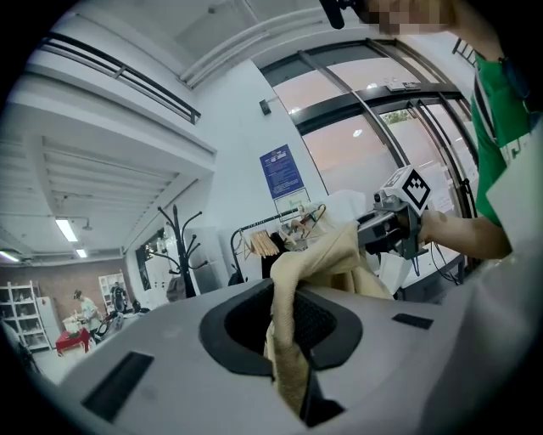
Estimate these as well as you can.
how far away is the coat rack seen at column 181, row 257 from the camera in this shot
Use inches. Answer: 24.7
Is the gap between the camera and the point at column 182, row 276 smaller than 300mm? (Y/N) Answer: N
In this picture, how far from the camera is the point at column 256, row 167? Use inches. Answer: 48.1
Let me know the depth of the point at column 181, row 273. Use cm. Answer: 59.6
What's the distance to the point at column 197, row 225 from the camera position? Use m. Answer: 1.512
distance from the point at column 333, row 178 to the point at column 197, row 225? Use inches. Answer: 67.4
